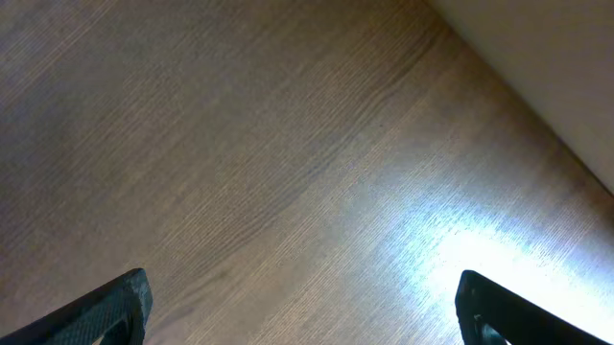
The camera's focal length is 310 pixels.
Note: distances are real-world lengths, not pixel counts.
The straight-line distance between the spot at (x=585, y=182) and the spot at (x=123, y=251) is 53.8 cm.
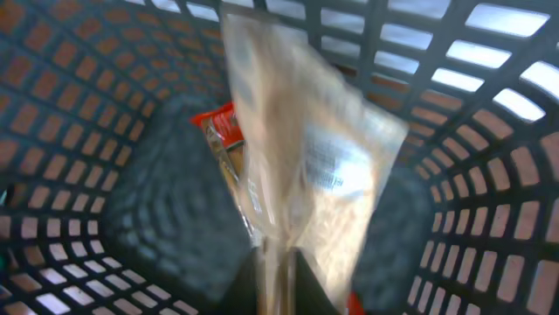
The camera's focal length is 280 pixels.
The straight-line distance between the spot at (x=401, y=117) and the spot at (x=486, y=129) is 5.8 cm.
